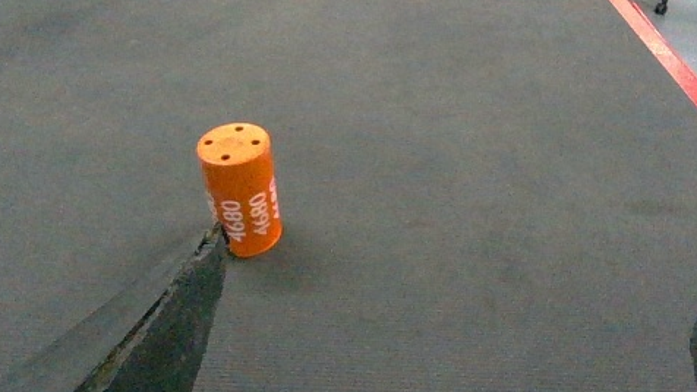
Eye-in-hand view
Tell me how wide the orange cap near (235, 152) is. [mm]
43 millimeters, roughly.
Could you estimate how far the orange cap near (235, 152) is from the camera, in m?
It's roughly 0.364 meters from the lens.
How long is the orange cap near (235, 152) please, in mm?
That's around 89 millimeters.
